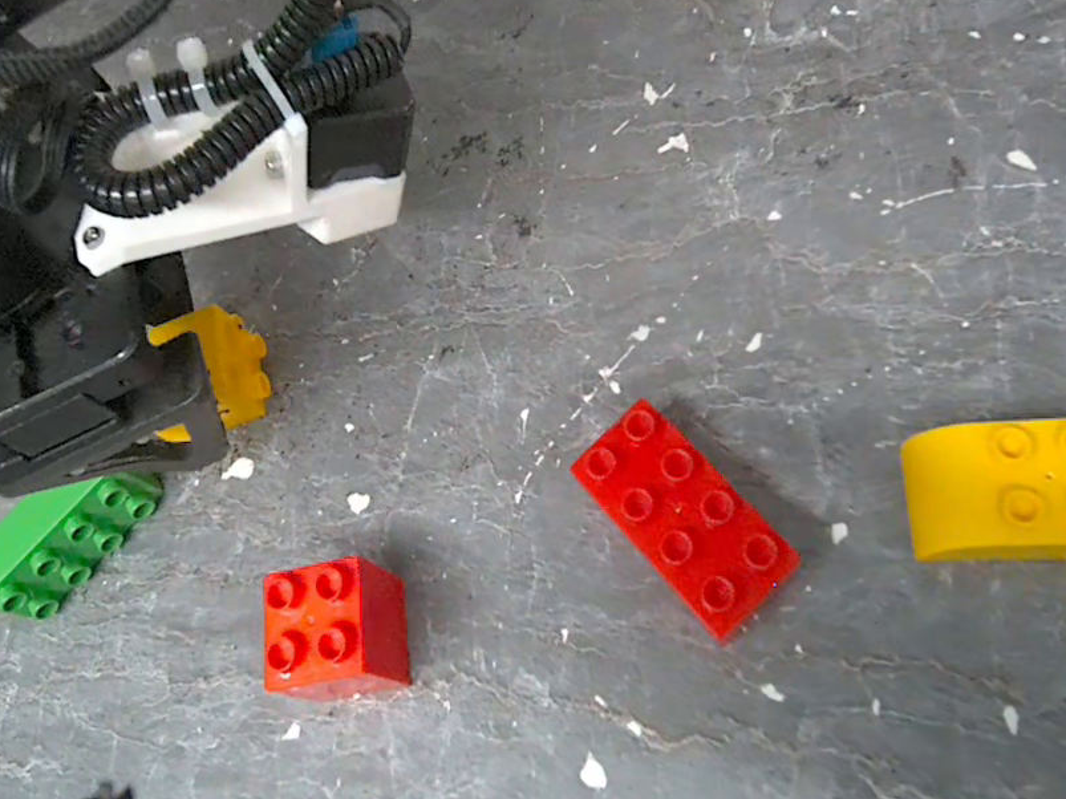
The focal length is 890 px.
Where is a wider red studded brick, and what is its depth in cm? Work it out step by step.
Pixel: (671, 502)
Endpoints: (646, 556), (724, 480)
Size in the image = √((724 - 646)² + (556 - 480)²) = 109 px
Physical size ≈ 3.0 cm
Depth = focal length · physical size / size in the image = 890 · 3.0 / 109 = 24.5 cm
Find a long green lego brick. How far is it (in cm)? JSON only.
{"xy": [60, 535], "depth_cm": 31.6}
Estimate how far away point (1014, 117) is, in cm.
29.9
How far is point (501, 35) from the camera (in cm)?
38.1
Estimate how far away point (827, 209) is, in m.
0.307
